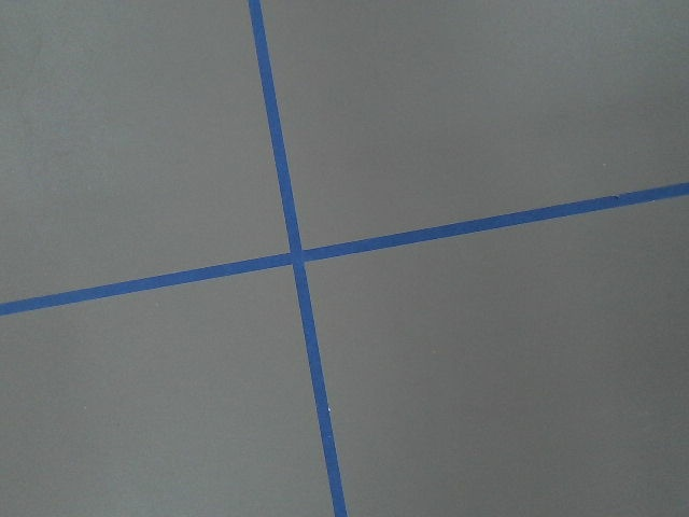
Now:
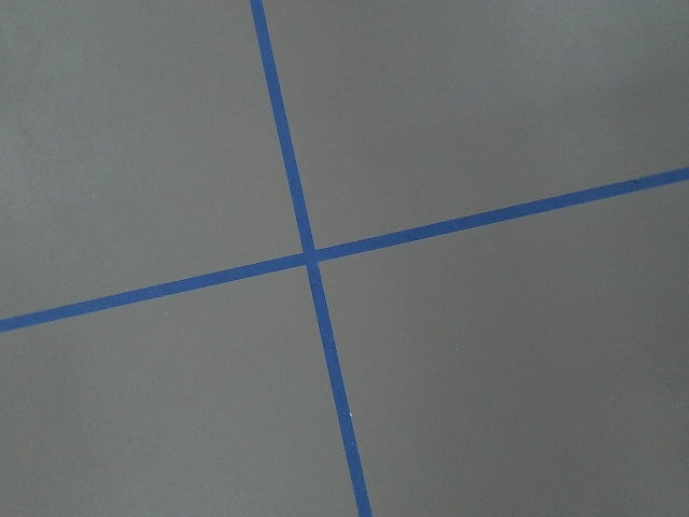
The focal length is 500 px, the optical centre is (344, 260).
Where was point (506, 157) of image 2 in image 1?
[492, 168]
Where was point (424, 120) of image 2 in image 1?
[414, 127]
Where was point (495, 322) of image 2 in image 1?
[472, 328]
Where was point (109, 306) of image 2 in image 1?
[102, 295]
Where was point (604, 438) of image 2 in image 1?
[570, 443]
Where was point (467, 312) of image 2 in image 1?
[446, 317]
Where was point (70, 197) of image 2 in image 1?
[67, 188]
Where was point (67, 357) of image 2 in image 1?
[60, 342]
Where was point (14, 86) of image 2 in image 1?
[15, 76]
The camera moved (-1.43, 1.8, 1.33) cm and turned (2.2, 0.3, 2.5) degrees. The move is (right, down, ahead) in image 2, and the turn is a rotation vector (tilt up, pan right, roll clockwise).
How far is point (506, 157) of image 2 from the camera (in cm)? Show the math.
Match in image 1: (492, 168)
Lens distortion: small
Corrected for the turn = (492, 168) rotated by (-2.2, -0.3, -2.5) degrees = (485, 182)
Parallax in y = 182 - 157 = 25 px
Pixels from centre = 182 - 260 = -78 px
Depth = (focal length × move down - pixels from centre × move ahead) / parallax = (500 × 1.8 - (-78) × 1.33) / 25 = (900 - (-103.74)) / 25 = 1003.74 / 25 = 40.1 cm
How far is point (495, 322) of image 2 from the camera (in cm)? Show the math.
Match in image 1: (472, 328)
Lens distortion: small
Corrected for the turn = (472, 328) rotated by (-2.2, -0.3, -2.5) degrees = (473, 342)
Parallax in x = 473 - 495 = -22 px
Pixels from centre = 473 - 344 = 129 px
Depth = (focal length × move right - pixels from centre × move ahead) / parallax = (500 × (-1.43) - 129 × 1.33) / (-22) = (-715 - 171.57) / (-22) = -886.57 / (-22) = 40.3 cm
